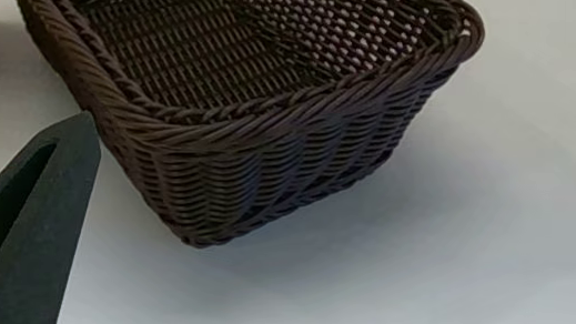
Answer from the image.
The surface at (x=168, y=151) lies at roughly 13.6 in from the camera.
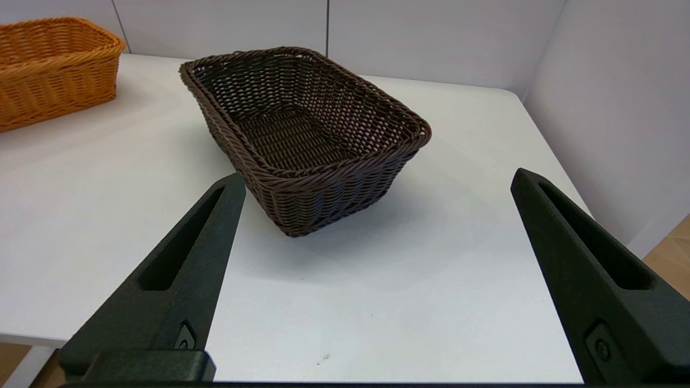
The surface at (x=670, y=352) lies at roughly 2.6 in from the camera.
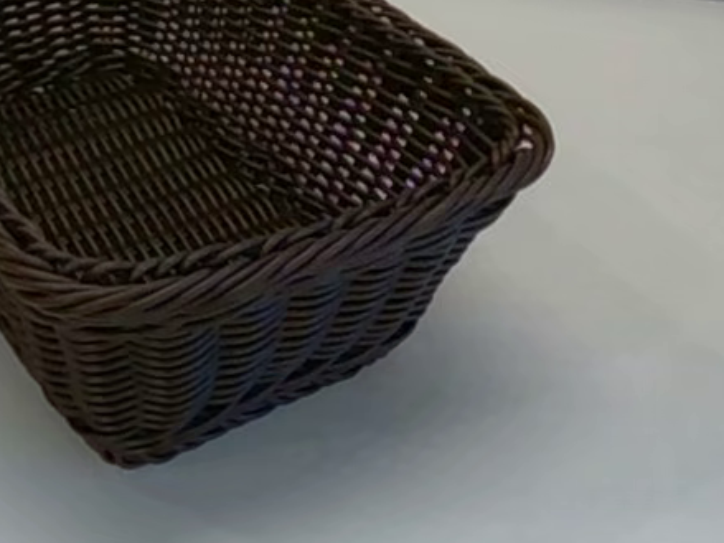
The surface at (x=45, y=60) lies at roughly 23.9 in from the camera.
